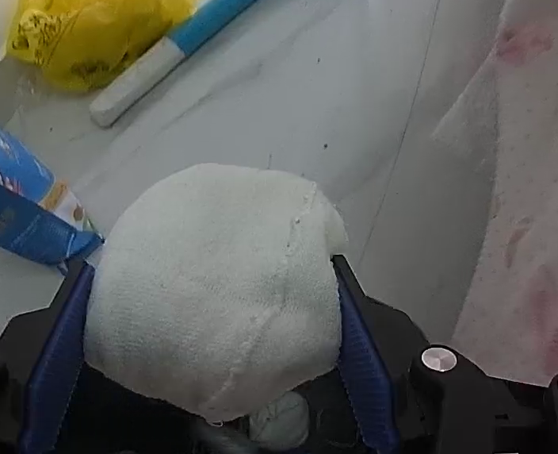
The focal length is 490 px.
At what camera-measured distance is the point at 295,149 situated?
67.1cm

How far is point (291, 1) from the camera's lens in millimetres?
802

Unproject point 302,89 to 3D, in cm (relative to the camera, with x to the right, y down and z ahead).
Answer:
(3.8, -20.5, 71.5)

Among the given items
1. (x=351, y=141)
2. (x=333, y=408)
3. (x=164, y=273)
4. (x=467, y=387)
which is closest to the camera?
(x=467, y=387)

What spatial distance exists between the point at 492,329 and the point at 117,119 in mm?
686

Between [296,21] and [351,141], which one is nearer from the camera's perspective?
[351,141]

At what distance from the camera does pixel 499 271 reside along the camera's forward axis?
0.849 feet

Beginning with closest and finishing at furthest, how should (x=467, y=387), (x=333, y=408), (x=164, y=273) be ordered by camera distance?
(x=467, y=387) < (x=164, y=273) < (x=333, y=408)

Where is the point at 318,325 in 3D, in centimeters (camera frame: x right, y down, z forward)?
(0.8, 2.0, 9.8)

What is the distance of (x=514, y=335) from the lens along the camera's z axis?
0.650 ft

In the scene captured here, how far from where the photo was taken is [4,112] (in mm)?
795

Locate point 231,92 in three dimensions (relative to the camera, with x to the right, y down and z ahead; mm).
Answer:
(-72, -208, 737)

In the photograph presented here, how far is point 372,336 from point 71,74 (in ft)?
2.593

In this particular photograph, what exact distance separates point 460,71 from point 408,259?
302 mm

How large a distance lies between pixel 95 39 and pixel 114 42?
34 millimetres

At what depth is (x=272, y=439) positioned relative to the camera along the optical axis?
0.483 metres

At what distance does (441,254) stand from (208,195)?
504mm

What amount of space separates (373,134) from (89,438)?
54.4 centimetres

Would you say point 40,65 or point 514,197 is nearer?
point 514,197

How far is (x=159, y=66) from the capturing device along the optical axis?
0.751 m

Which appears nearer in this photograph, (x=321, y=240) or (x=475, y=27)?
(x=321, y=240)

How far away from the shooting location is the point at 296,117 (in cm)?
69.3

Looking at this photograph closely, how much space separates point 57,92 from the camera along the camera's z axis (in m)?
0.822
